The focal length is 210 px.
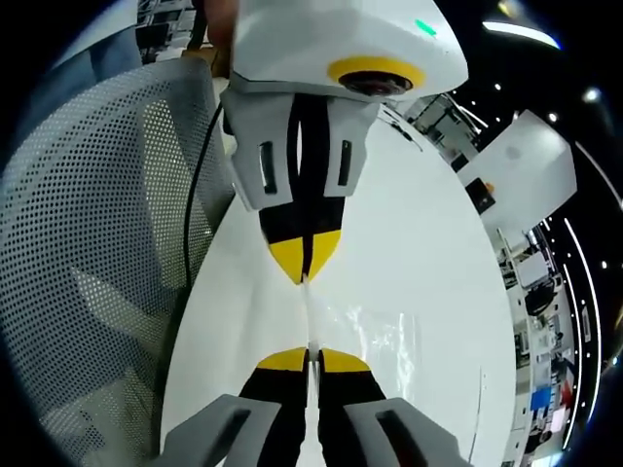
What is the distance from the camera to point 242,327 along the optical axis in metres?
0.17

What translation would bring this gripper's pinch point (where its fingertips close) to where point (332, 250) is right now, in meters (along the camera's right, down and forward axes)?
(0.004, -0.053, 0.024)

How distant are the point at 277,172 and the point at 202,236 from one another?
0.13 m

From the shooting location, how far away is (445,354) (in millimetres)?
273

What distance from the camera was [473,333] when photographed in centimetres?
35.8

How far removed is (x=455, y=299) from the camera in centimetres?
36.9

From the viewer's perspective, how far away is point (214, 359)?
0.14 m

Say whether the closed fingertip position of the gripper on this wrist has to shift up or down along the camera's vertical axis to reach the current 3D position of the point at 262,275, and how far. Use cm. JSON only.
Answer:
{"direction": "up", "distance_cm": 2.8}

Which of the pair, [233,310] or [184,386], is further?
[233,310]

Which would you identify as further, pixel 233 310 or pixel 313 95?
pixel 233 310

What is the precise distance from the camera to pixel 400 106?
11.434 feet

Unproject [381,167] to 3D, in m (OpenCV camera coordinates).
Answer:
(0.174, -0.204, 0.474)

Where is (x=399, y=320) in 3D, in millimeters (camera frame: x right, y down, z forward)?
(122, 102, 257)

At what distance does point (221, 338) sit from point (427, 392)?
298mm

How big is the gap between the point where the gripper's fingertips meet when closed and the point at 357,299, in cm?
12.1

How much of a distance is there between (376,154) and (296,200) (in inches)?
19.17

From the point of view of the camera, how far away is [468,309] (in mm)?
389

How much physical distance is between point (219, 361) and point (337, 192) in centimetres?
16.2

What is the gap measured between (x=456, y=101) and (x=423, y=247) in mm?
5134

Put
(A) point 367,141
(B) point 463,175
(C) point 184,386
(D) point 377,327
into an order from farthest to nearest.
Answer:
1. (B) point 463,175
2. (A) point 367,141
3. (D) point 377,327
4. (C) point 184,386

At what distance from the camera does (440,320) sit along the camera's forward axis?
0.31m

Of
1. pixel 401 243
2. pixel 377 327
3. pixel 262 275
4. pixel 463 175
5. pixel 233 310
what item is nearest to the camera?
pixel 233 310

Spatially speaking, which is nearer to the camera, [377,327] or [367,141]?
[377,327]

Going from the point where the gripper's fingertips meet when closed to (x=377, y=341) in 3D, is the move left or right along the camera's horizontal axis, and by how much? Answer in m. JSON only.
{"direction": "right", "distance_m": 0.068}

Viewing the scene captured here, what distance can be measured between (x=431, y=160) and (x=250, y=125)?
1.22 m

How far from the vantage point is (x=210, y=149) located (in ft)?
0.58

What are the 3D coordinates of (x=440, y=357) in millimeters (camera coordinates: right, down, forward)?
(218, 186, 264)
